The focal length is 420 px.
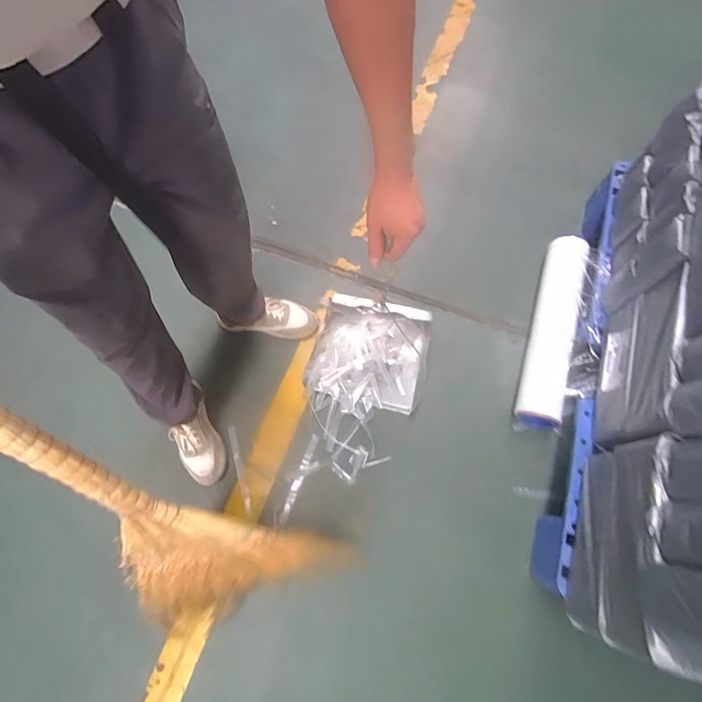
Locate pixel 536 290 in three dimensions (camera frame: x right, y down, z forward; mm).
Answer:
(512, -166, 1154)

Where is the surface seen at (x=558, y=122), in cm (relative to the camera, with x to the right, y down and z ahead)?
(69.9, -76.9, 140.9)

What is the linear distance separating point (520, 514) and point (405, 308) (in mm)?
551

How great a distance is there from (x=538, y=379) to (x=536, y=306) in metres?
0.223

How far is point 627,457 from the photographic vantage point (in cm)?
71.8

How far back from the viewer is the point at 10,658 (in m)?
1.160

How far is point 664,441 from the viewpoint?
64.1 cm

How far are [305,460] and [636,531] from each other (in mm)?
666

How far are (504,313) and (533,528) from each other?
0.577 m

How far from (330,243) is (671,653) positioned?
1.087 metres

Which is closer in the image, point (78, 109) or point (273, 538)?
point (78, 109)

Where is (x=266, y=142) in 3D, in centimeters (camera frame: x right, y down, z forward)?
(-25.0, -62.0, 124.3)

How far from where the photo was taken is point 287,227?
1228 millimetres

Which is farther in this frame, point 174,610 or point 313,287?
point 313,287

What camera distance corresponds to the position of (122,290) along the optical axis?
643 millimetres

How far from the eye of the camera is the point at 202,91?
0.538 metres

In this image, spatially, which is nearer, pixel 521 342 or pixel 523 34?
pixel 521 342

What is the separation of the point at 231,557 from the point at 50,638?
92.5 cm

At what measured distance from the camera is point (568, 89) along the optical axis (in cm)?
150.9

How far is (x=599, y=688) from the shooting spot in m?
0.787

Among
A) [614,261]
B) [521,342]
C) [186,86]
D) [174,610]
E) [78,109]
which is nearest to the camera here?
[78,109]

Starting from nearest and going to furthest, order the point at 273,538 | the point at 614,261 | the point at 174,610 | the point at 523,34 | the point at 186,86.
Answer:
1. the point at 186,86
2. the point at 273,538
3. the point at 174,610
4. the point at 614,261
5. the point at 523,34

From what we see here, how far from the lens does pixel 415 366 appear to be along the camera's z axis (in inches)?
41.76
